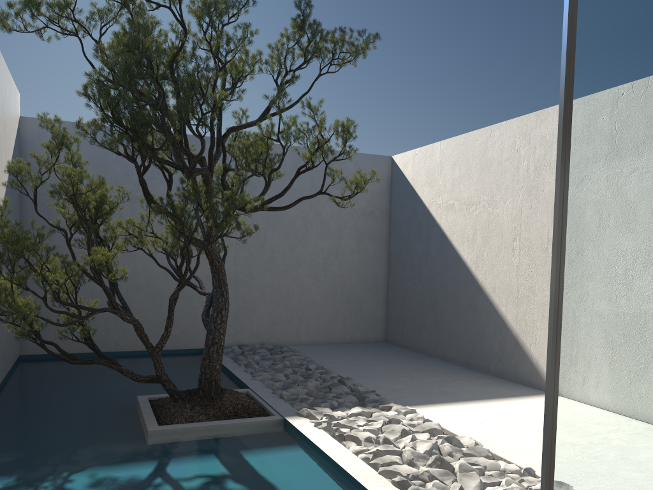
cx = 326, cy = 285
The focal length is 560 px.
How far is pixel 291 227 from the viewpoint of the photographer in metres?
7.78

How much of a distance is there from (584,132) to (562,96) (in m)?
0.16

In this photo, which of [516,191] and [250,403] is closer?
[250,403]

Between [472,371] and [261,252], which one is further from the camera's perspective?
[261,252]

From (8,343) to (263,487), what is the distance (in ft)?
12.6

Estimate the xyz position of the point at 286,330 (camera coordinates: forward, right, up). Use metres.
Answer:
(7.84, -0.56, -0.62)

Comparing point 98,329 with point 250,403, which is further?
point 98,329

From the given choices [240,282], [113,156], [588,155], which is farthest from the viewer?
[240,282]

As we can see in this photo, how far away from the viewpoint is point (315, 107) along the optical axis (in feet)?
12.3

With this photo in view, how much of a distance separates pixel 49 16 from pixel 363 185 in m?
2.24

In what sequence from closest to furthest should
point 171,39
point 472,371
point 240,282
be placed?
point 171,39, point 472,371, point 240,282

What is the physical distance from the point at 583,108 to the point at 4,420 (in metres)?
4.34

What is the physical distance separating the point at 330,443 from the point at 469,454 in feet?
2.97

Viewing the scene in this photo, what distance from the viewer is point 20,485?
10.1 ft

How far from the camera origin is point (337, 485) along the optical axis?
10.5 feet

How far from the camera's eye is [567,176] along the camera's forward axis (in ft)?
6.53

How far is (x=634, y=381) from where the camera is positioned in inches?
86.5

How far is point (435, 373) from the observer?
244 inches

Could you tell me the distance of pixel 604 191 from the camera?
6.83 feet

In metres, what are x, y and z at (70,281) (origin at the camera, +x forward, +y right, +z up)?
(4.23, -1.92, 0.03)

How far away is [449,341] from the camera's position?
6955 mm

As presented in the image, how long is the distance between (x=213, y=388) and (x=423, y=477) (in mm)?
1933

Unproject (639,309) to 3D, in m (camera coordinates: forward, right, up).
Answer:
(2.18, 1.21, -0.09)
